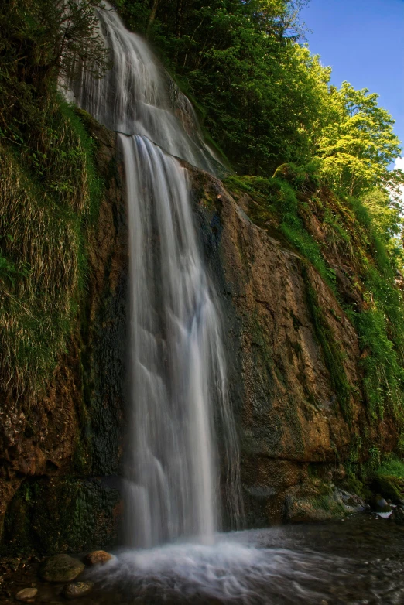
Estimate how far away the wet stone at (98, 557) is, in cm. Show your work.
Edge pixels: (83, 559), (112, 556)
Physical size ≈ 27.0 cm
Size in pixels = √((112 − 83)² + (559 − 556)²) = 29 px
Focal length ≈ 430 px
Depth = focal length × physical size / size in pixels = 430 × 27.0 / 29 = 400.3 cm
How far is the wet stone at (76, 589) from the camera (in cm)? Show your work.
Edge pixels: (63, 591), (92, 586)
Physical size ≈ 23.5 cm
Size in pixels = √((92 − 63)² + (591 − 586)²) = 29 px
Depth = focal length × physical size / size in pixels = 430 × 23.5 / 29 = 348.4 cm
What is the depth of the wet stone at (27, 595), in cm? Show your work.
Edge pixels: (15, 596), (37, 592)
Physical size ≈ 17.2 cm
Size in pixels = √((37 − 15)² + (596 − 592)²) = 22 px
Depth = focal length × physical size / size in pixels = 430 × 17.2 / 22 = 336.2 cm
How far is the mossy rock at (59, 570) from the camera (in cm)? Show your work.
Edge pixels: (40, 568), (84, 568)
Physical size ≈ 37.8 cm
Size in pixels = 84 − 40 = 44 px
Depth = focal length × physical size / size in pixels = 430 × 37.8 / 44 = 369.4 cm
